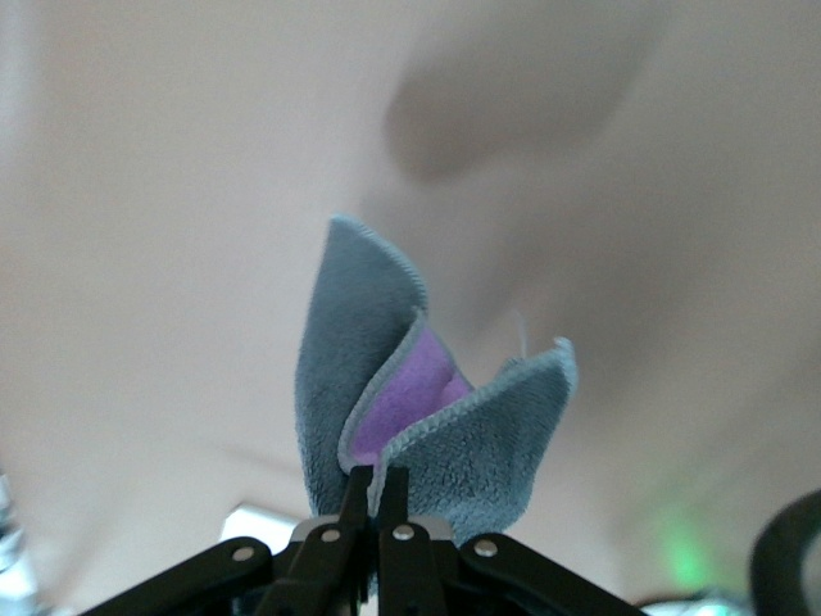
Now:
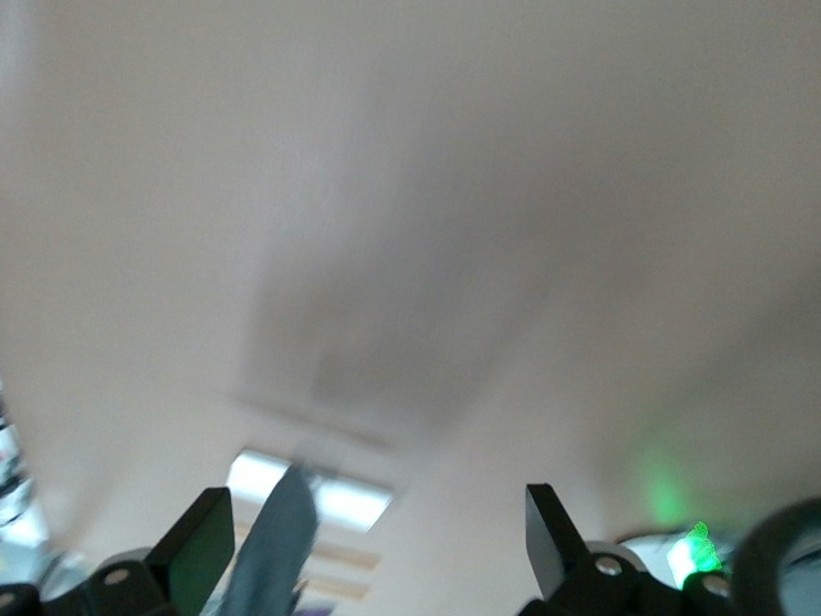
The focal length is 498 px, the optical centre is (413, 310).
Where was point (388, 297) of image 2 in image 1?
hidden
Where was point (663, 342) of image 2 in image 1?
[682, 398]
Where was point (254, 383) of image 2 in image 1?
[253, 436]
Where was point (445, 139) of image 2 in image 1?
[452, 193]
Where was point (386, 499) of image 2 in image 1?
hidden
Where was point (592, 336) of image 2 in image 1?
[606, 392]
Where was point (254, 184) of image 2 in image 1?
[254, 237]
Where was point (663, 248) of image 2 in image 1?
[680, 303]
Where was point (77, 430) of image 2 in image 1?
[69, 482]
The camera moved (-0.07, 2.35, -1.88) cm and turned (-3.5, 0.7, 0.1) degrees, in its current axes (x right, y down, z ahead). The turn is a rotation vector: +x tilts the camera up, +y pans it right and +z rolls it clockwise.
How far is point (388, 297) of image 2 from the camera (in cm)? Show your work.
Match in image 1: hidden, so can't triangulate
Estimated depth ≈ 50.1 cm
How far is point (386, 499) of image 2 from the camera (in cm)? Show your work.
Match in image 1: hidden, so can't triangulate
Estimated depth ≈ 74.8 cm
